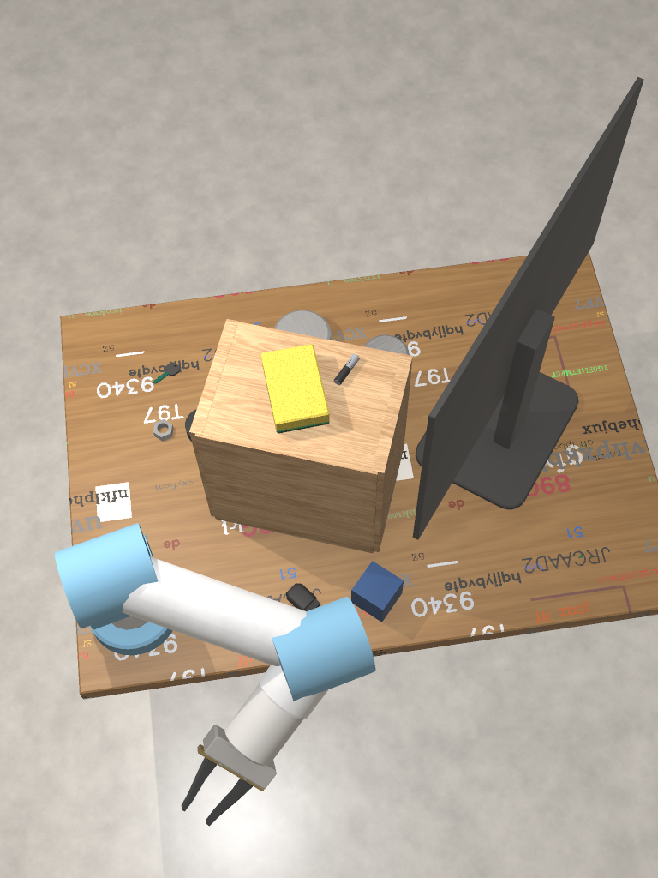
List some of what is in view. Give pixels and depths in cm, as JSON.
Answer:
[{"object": "plug", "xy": [302, 598], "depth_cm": 158.0}, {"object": "sponge", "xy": [295, 388], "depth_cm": 142.0}]

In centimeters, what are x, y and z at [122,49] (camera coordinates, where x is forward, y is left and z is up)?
(286.7, 49.8, 94.1)

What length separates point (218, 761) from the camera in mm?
1333

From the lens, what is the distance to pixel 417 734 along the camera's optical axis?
211.0cm

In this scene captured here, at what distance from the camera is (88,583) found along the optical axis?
129.3 cm

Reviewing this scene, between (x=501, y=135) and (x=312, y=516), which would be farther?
(x=501, y=135)

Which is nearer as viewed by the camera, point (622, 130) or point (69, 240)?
point (622, 130)

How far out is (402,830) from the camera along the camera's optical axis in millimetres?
2035

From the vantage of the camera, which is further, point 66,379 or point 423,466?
point 66,379

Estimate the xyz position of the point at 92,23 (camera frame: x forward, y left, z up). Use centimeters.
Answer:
(290.7, 57.8, 101.7)

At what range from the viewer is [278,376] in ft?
4.683

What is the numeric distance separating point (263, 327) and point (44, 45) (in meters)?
1.716

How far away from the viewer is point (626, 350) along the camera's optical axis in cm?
246.4

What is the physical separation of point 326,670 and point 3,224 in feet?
5.524

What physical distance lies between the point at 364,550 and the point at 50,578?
0.866 metres

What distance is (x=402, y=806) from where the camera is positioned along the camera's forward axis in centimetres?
205.4

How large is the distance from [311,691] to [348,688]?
2.823 ft

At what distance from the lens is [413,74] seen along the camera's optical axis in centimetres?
281.8
